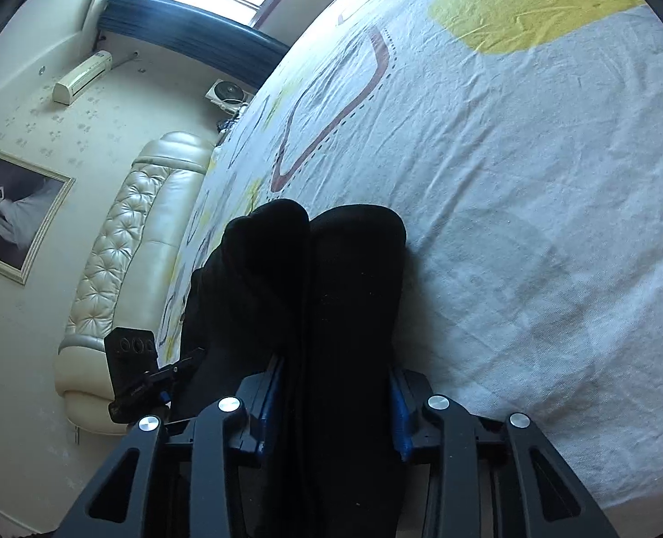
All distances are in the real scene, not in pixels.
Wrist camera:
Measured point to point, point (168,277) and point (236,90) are 209.5 cm apart.
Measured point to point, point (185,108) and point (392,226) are 282.5 cm apart.
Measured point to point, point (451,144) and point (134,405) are 33.3 cm apart.
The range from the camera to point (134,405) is 20.3 cm.
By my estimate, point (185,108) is 205.1 cm from the camera.
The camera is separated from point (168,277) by 122.3 cm.
